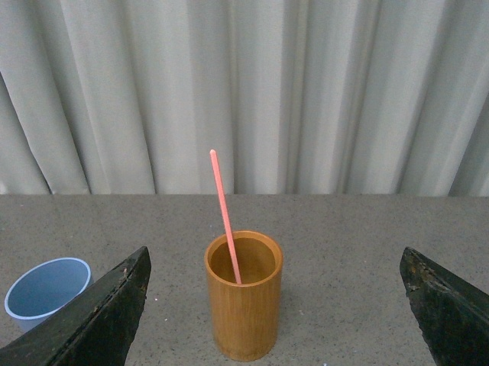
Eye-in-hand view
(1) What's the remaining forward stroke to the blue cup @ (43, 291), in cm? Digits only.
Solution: 16.1
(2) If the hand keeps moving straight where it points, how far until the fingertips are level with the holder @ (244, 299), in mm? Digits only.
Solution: 119
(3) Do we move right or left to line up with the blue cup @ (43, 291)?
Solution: left
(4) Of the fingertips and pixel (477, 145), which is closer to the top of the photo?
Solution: pixel (477, 145)
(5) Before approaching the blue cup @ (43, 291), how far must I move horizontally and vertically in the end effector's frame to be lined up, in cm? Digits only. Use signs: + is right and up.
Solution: (-23.9, -20.7)
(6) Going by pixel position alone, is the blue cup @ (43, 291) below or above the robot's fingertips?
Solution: below
